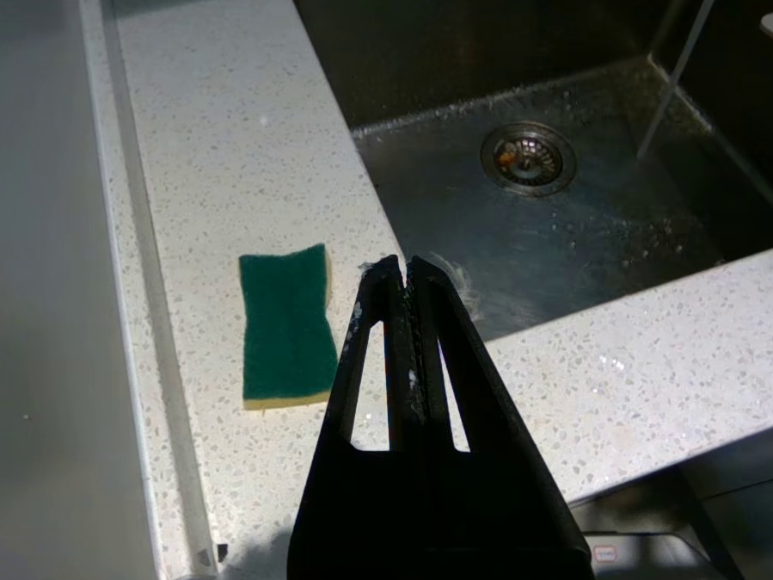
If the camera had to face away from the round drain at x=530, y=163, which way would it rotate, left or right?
left
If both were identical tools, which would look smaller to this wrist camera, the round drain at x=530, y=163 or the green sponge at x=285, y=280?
the round drain
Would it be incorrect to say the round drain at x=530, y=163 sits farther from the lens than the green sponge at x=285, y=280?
no
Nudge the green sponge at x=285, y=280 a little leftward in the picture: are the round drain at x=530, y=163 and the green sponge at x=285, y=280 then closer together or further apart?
further apart
